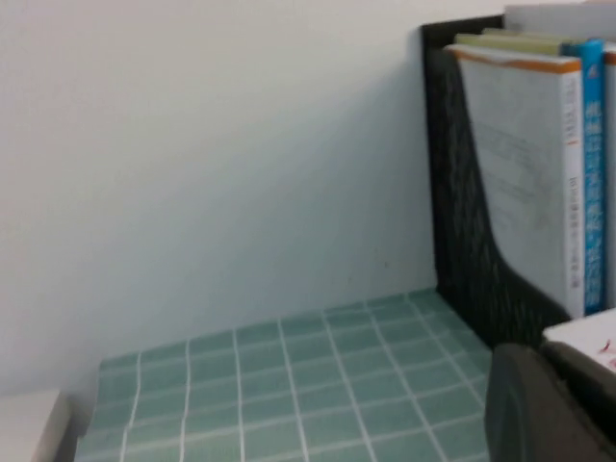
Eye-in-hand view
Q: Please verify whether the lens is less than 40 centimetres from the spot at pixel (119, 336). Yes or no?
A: no
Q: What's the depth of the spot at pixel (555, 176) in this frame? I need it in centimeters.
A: 38.2
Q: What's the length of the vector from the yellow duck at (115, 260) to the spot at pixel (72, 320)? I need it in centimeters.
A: not in this picture
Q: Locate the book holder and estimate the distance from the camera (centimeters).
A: (472, 241), 54.3 centimetres
